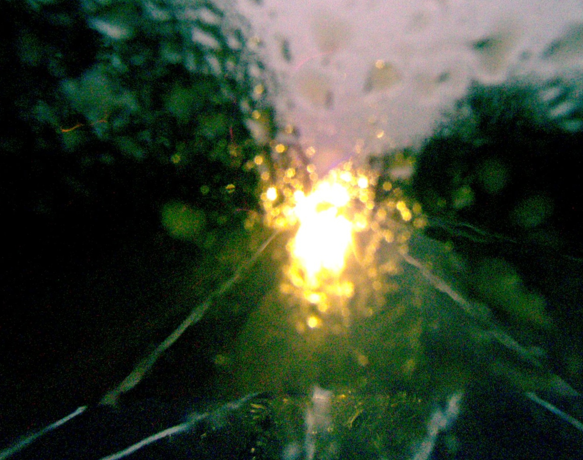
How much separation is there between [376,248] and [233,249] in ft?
13.3

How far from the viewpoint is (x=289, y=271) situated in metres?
8.13

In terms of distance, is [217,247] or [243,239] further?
[243,239]

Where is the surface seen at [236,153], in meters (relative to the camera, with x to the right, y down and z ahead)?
(-5.73, -8.09, 42.57)

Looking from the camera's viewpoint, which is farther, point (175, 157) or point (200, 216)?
point (200, 216)

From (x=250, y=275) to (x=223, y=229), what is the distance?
10625mm

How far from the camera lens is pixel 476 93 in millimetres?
31366

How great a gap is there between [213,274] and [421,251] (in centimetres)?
496

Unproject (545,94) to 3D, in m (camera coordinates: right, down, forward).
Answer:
(18.06, -9.59, 26.65)

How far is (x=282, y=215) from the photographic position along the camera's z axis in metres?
24.8

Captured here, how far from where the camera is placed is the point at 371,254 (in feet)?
31.5

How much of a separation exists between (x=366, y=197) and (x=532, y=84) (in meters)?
30.6

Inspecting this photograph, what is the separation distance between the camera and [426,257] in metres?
9.03

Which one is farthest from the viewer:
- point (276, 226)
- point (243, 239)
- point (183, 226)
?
point (183, 226)

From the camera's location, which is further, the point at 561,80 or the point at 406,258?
the point at 561,80

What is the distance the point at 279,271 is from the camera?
822 cm

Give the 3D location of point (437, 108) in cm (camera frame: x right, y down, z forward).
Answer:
(1286, -1066, 3389)

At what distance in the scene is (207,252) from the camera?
11.7 metres

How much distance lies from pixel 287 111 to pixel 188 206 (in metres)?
20.9

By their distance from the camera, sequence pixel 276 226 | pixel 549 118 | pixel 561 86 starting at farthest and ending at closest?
pixel 549 118 > pixel 561 86 > pixel 276 226

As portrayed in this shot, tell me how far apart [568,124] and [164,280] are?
28628mm

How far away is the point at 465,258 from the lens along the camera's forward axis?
8.60m

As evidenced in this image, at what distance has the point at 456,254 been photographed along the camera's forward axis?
9.14 meters
